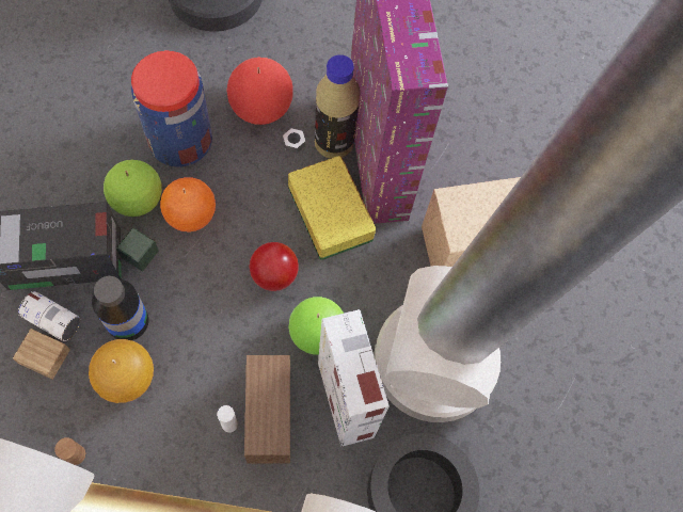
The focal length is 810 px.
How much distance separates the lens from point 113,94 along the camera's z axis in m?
1.045

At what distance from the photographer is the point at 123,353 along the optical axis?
0.847 meters

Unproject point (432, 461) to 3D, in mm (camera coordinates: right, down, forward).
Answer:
(99, 223, 881)

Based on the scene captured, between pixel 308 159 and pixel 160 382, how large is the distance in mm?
334

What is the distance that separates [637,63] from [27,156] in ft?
2.686

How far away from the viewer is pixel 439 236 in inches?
35.76

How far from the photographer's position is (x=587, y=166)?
1.467 feet

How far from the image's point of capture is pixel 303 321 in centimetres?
87.7

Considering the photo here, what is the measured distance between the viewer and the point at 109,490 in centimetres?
52.9

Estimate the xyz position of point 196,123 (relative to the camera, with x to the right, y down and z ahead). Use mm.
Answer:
(-169, -156, 937)

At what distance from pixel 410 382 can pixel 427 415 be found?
0.073m

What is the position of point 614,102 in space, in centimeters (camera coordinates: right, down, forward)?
(13.5, -7.6, 40.8)

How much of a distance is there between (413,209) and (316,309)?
0.203 meters

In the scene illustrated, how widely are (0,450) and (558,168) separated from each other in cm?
37.4

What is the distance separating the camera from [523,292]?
0.590 meters

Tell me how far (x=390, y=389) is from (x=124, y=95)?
0.518m

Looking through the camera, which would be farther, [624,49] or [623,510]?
[623,510]

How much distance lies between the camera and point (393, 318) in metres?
0.906

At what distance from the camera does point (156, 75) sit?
89.6 centimetres
